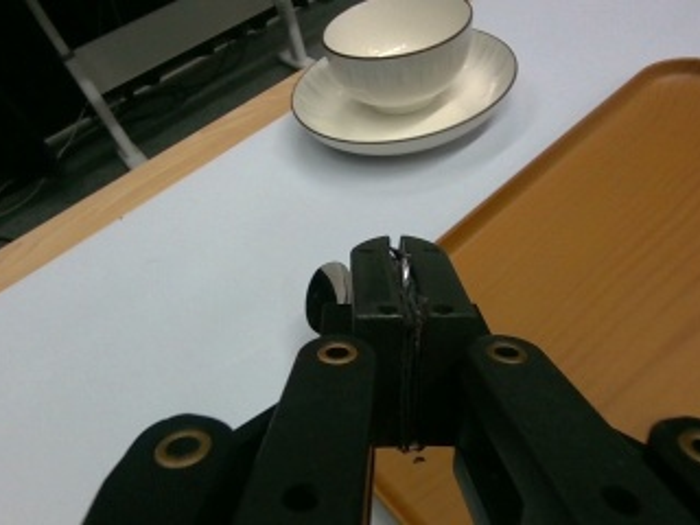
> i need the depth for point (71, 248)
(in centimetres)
40.7 centimetres
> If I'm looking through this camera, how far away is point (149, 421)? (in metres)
0.257 metres
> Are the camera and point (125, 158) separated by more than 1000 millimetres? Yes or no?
yes
